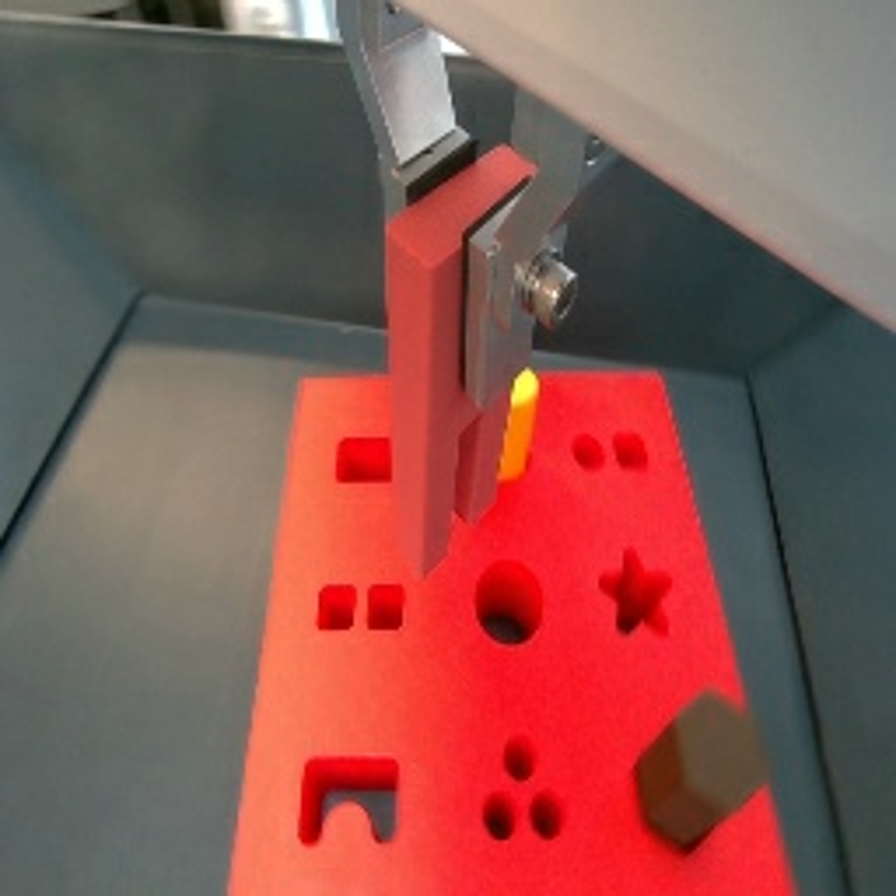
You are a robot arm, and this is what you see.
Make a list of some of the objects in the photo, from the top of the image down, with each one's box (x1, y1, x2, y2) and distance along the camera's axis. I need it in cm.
yellow peg: [497, 368, 539, 483], 27.6 cm
red shape sorting board: [231, 374, 791, 896], 24.9 cm
brown hexagonal block: [637, 690, 766, 850], 19.5 cm

